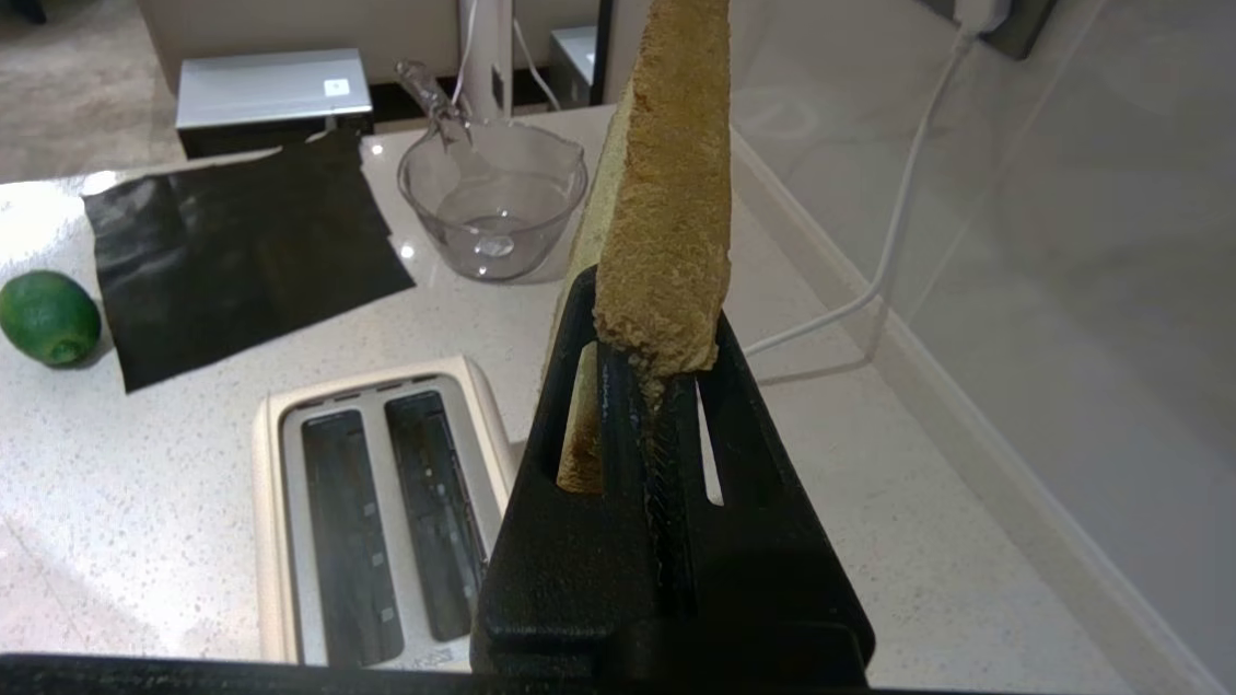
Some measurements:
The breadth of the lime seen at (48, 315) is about 0.080 meters.
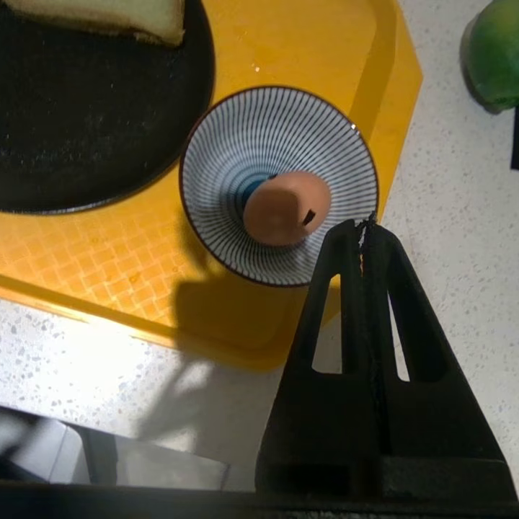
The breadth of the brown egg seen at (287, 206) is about 0.057 meters.
